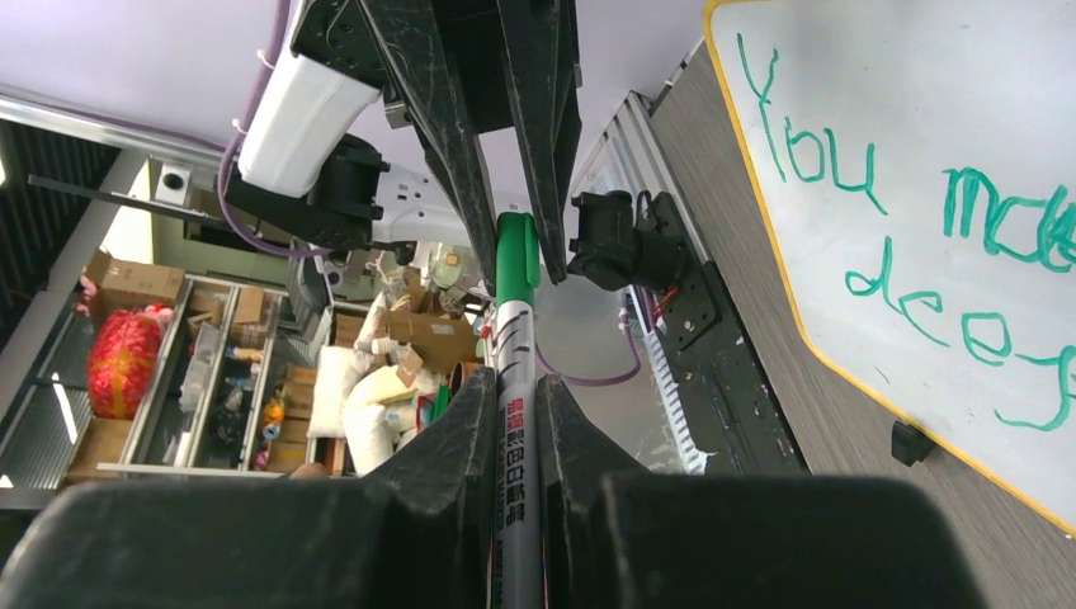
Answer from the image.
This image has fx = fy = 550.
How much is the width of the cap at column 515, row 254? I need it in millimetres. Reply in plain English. The cap at column 515, row 254 is roughly 13 mm across.
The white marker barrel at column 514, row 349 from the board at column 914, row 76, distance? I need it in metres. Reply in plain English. The distance of the white marker barrel at column 514, row 349 from the board at column 914, row 76 is about 0.185 m.
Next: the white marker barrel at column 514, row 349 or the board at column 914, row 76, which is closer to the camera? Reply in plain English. Comparing how far the white marker barrel at column 514, row 349 and the board at column 914, row 76 are from the camera, the nearer is the white marker barrel.
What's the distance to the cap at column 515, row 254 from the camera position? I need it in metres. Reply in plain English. The cap at column 515, row 254 appears at a camera distance of 0.166 m.
